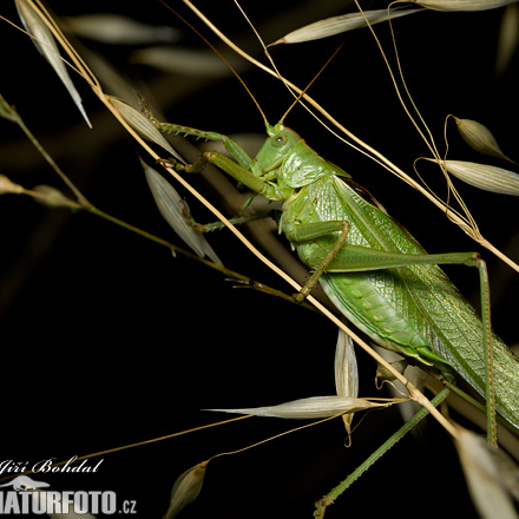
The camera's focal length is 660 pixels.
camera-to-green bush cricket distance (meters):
0.084
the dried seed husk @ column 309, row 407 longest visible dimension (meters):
0.017
